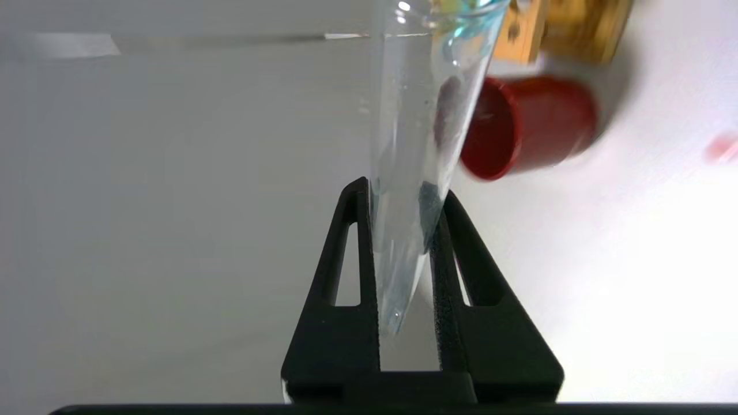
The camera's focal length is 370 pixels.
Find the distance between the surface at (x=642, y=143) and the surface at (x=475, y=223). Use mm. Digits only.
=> 217
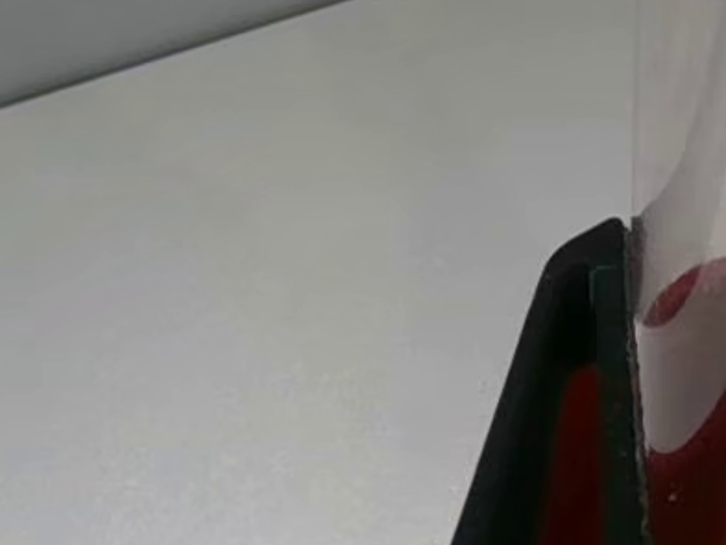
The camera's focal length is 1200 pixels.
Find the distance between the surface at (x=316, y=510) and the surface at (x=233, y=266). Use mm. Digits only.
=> 70
